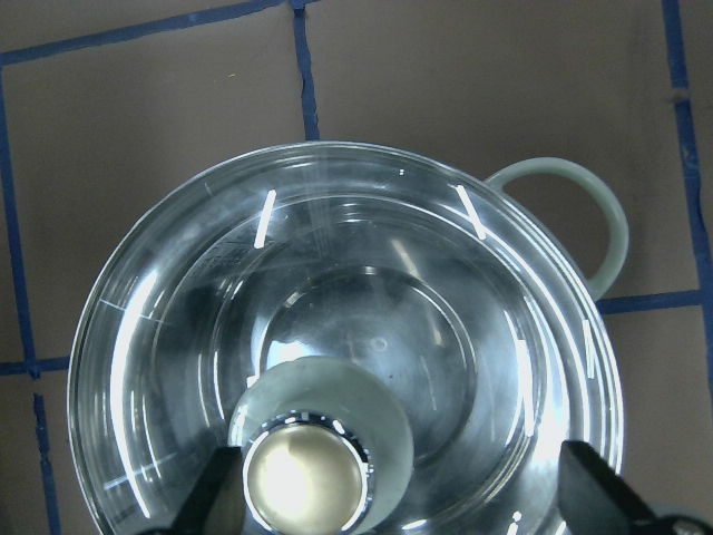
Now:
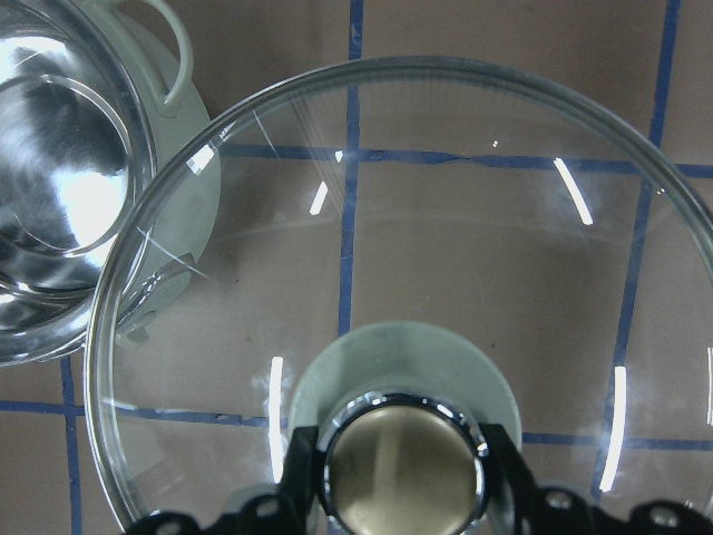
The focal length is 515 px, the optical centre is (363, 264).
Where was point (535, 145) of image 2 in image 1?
out of view
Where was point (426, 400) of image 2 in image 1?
moved
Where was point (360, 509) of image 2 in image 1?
out of view
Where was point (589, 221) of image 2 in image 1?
out of view
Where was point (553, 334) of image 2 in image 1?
out of view
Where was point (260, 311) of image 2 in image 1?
hidden
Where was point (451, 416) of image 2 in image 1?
moved
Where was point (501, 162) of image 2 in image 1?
out of view
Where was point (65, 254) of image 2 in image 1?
hidden
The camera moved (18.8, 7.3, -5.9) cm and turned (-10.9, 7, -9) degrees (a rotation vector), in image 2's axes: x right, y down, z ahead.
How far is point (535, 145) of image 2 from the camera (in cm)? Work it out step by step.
Match in image 1: out of view, so can't triangulate
Estimated depth ~ 39.5 cm
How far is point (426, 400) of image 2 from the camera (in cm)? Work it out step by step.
Match in image 1: it moved, so can't triangulate
Estimated depth ~ 13.7 cm
